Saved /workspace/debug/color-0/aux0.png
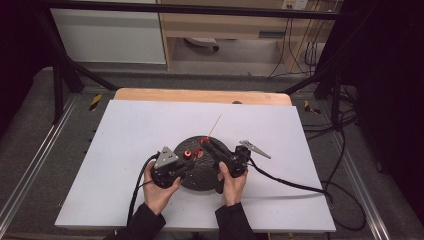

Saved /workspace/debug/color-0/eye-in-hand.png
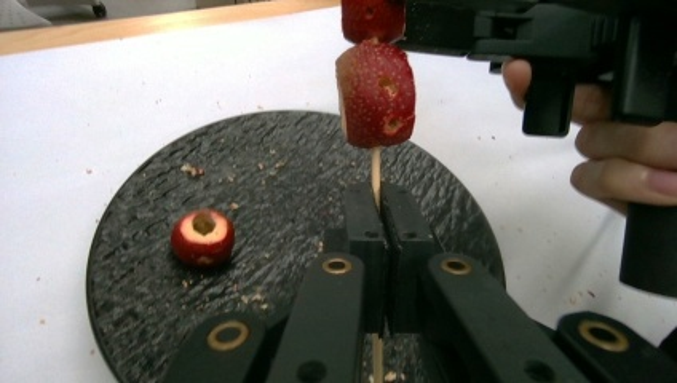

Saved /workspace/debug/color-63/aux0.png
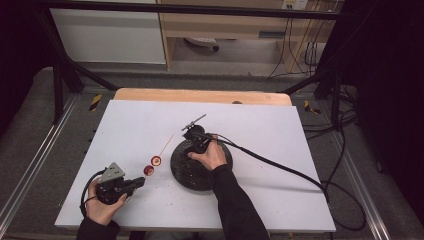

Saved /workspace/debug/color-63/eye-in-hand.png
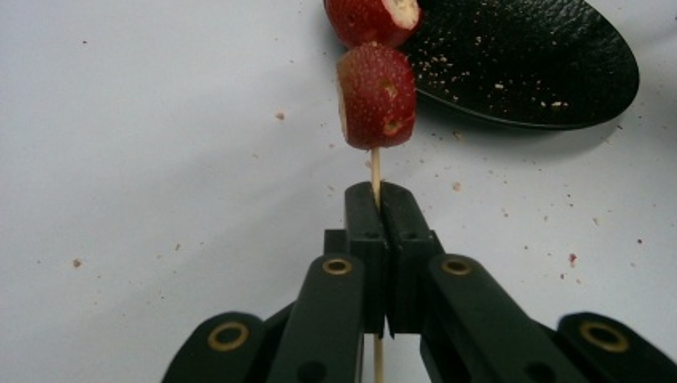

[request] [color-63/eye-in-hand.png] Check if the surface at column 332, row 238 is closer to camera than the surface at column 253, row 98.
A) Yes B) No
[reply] A)
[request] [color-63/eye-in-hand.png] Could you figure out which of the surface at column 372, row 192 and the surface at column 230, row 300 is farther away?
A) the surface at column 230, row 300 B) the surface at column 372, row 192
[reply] A)
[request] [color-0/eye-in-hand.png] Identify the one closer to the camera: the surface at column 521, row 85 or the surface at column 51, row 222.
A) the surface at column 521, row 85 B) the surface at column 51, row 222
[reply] A)
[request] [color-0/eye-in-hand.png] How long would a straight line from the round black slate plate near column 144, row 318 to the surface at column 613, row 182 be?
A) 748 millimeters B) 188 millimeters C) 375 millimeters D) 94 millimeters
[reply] B)
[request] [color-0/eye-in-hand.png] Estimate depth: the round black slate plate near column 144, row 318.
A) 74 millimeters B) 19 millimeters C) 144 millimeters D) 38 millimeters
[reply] C)
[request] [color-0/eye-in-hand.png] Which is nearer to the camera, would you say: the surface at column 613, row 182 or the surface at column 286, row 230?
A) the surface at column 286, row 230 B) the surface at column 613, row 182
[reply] B)
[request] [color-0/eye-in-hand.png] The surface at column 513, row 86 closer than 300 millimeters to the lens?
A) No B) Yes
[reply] B)
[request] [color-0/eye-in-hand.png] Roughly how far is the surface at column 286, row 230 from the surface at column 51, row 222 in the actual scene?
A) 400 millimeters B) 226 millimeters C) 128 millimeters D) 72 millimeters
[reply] C)
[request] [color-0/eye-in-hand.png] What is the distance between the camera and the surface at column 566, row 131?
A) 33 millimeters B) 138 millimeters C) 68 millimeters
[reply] B)
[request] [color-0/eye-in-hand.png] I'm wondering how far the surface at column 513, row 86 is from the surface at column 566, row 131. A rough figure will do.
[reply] 28 millimeters
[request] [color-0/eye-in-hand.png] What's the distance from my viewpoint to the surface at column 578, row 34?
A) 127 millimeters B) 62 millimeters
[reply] A)
